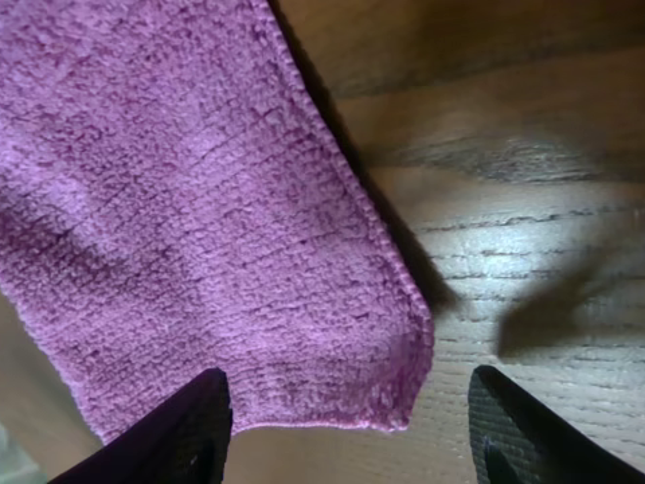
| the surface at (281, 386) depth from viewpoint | 13.8 centimeters |
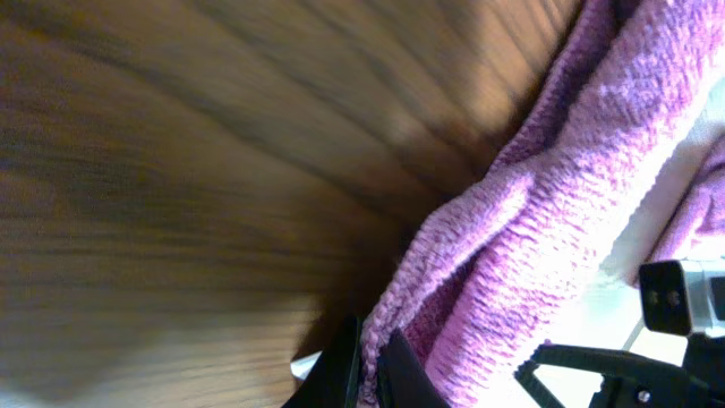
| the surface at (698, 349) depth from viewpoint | 19.1 centimeters |
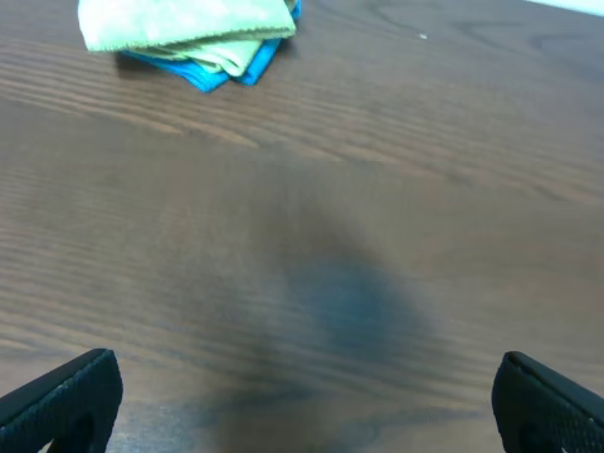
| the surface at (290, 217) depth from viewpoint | 30.1 centimeters |
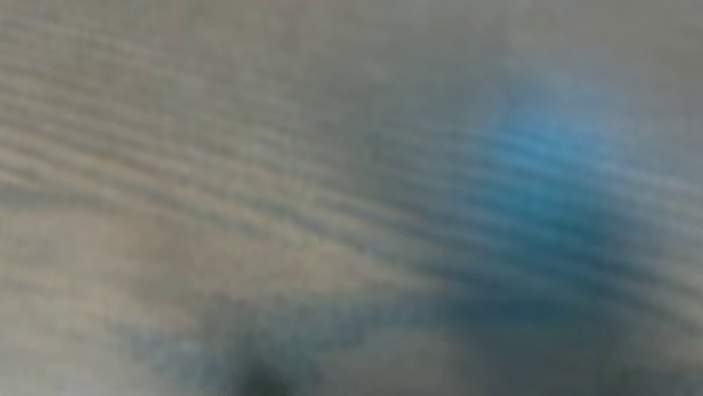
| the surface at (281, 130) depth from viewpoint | 21.4 centimeters |
